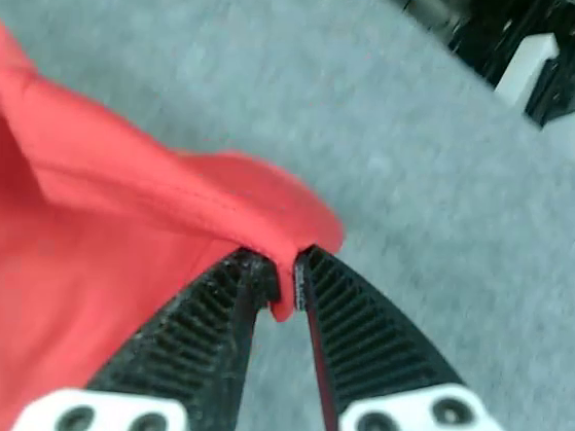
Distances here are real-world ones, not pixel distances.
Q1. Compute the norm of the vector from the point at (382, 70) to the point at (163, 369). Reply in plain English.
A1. Around 297 millimetres, point to point.

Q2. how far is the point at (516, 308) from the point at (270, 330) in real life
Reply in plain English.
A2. Roughly 186 millimetres.

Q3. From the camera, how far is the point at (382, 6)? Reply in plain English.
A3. The point at (382, 6) sits about 345 millimetres away.

